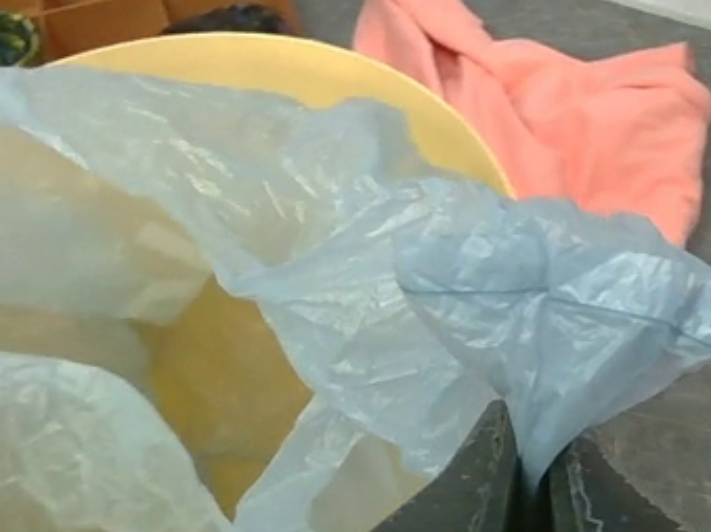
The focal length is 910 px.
Q1. Is it the bag at [498, 281] or pixel [101, 520] that's closer to the camera?
A1. bag at [498, 281]

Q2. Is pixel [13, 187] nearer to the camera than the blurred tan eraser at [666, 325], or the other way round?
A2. can't see any blurred tan eraser

Q3. Pixel [466, 524] vs pixel [405, 103], which is nearer the lens?
A3. pixel [466, 524]

